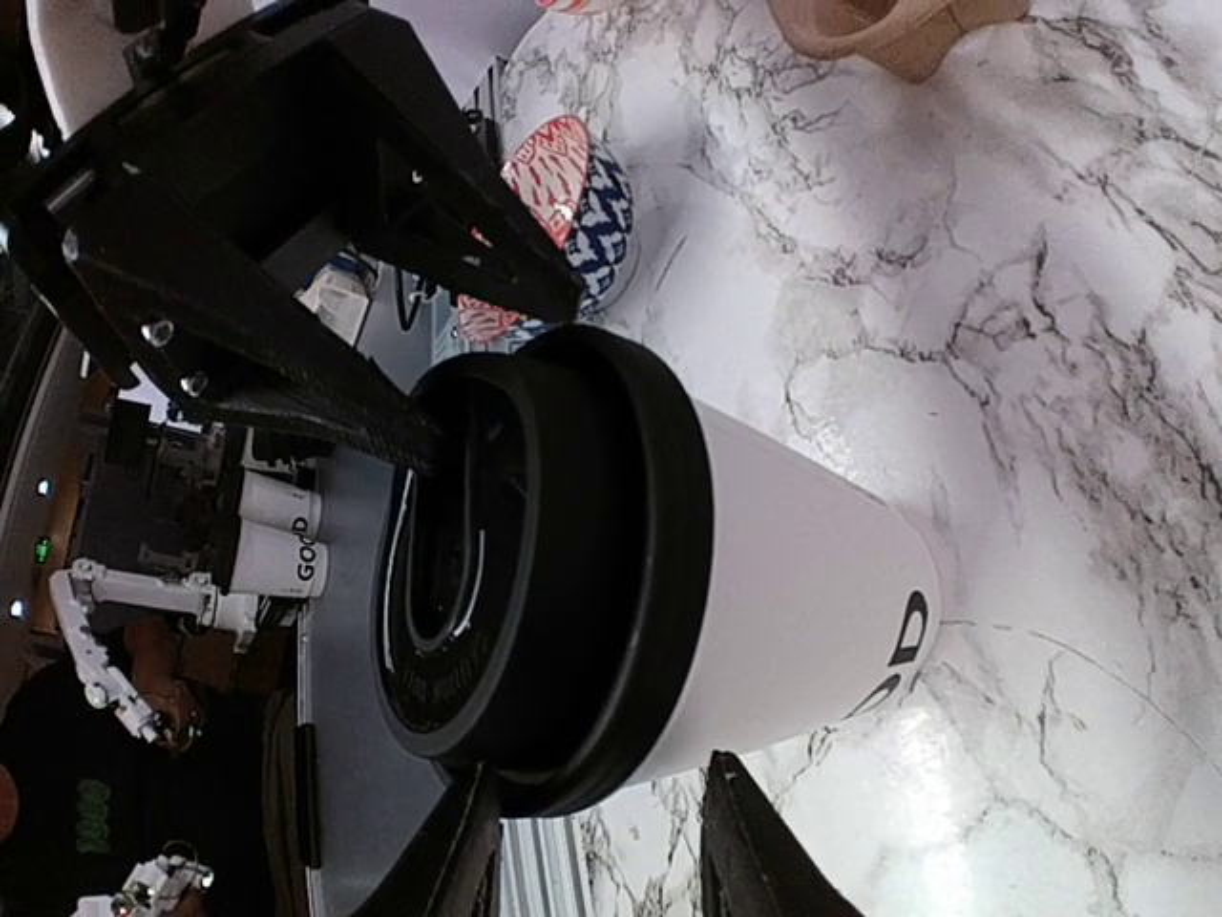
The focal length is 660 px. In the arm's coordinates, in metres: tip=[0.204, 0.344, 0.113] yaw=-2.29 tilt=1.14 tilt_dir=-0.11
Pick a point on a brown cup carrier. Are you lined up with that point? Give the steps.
Brown cup carrier: at (892, 33)
Where the gripper would land if it went straight down: (602, 787)
Offset right in the image ≈ 0.064 m
Offset up in the image ≈ 0.184 m
Image right, in the arm's axes = (cos(yaw), sin(yaw)) = (cos(-2.29), sin(-2.29)) = (-0.659, -0.752)
Image up, in the arm's axes = (-sin(yaw), cos(yaw)) = (0.752, -0.659)
Move = offset right × image right + offset up × image up = 0.064 × (-0.659, -0.752) + 0.184 × (0.752, -0.659) = (0.096, -0.169) m
Goal = tip + move = (0.204, 0.344) + (0.096, -0.169) = (0.300, 0.175) m
Length of the move = √(0.096² + (-0.169)²) = 0.194 m
Lined up (within 0.02 m)? 0.194 ≥ 0.02, so no
